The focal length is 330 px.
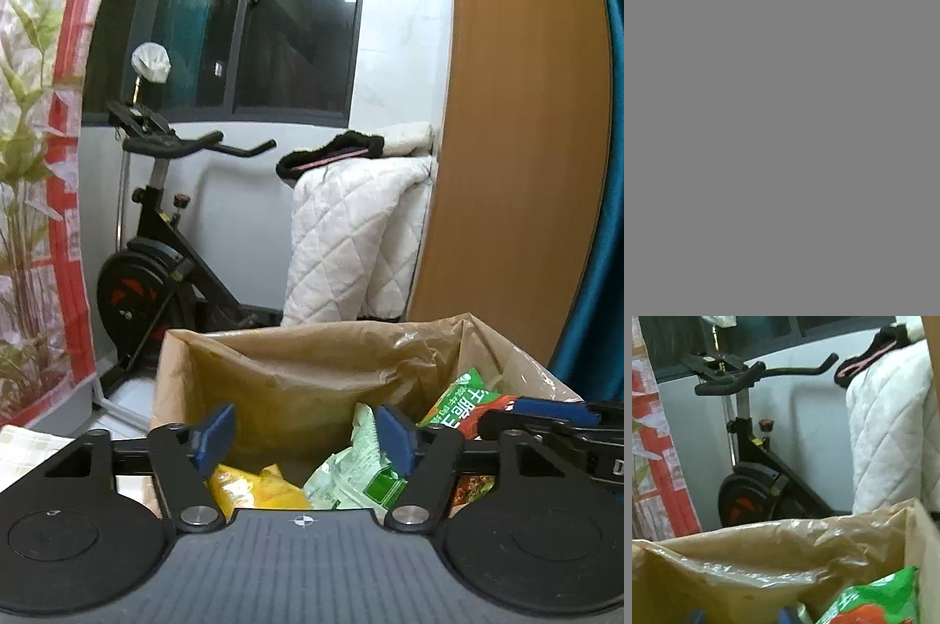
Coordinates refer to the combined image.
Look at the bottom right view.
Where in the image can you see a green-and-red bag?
[878, 607]

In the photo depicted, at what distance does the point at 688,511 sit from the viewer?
1183 millimetres

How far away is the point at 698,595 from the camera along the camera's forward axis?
13.08 inches

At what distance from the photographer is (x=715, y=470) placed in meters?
1.68

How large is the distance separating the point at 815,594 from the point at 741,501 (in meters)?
1.10

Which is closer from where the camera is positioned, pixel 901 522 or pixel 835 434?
pixel 901 522

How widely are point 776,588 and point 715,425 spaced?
1461 millimetres

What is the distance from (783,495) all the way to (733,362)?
567 millimetres

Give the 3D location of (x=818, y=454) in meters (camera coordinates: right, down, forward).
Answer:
(0.138, -0.067, 1.443)

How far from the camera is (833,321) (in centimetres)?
132.9

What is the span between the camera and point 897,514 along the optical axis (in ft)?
0.92

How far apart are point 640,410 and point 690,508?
1.321 ft

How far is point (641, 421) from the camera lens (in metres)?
1.05

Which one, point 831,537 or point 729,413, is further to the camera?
point 729,413

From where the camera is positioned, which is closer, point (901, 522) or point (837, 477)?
point (901, 522)

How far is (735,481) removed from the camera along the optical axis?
136.1 centimetres

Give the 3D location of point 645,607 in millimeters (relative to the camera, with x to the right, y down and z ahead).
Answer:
(-151, 144, 317)

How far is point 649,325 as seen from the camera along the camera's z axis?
156.9 cm
